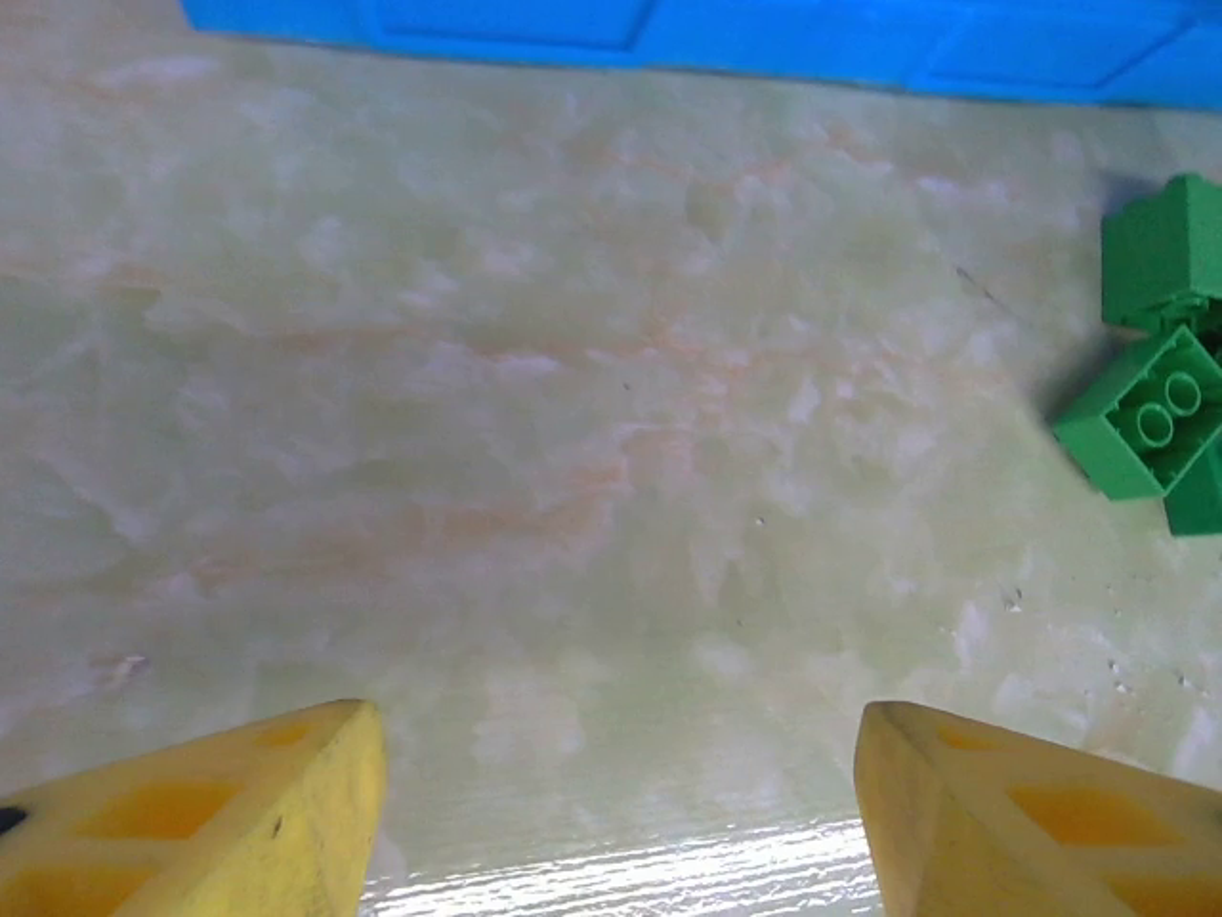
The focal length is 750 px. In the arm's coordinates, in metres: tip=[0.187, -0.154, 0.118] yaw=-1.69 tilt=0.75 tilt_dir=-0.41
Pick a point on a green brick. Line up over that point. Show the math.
Green brick: at (1194, 505)
Where the gripper would land: (518, 651)
Error right in the image ≈ 0.213 m
Error up in the image ≈ 0.046 m
Image right, in the arm's axes = (cos(yaw), sin(yaw)) = (cos(-1.69), sin(-1.69)) = (-0.119, -0.993)
Image up, in the arm's axes = (-sin(yaw), cos(yaw)) = (0.993, -0.119)
Move = error right × image right + error up × image up = 0.213 × (-0.119, -0.993) + 0.046 × (0.993, -0.119) = (0.020, -0.217) m
Target = tip + move = (0.187, -0.154) + (0.020, -0.217) = (0.207, -0.371) m
Length of the move = √(0.020² + (-0.217)²) = 0.218 m
Lined up before moving (within 0.02 m)? 0.218 ≥ 0.02, so no
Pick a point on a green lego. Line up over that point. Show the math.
Green lego: at (1148, 419)
Where the gripper would land: (518, 651)
Error right in the image ≈ 0.190 m
Error up in the image ≈ 0.070 m
Image right, in the arm's axes = (cos(yaw), sin(yaw)) = (cos(-1.69), sin(-1.69)) = (-0.119, -0.993)
Image up, in the arm's axes = (-sin(yaw), cos(yaw)) = (0.993, -0.119)
Move = error right × image right + error up × image up = 0.190 × (-0.119, -0.993) + 0.070 × (0.993, -0.119) = (0.047, -0.197) m
Target = tip + move = (0.187, -0.154) + (0.047, -0.197) = (0.234, -0.351) m
Length of the move = √(0.047² + (-0.197)²) = 0.203 m
Lined up before moving (within 0.02 m)? 0.203 ≥ 0.02, so no
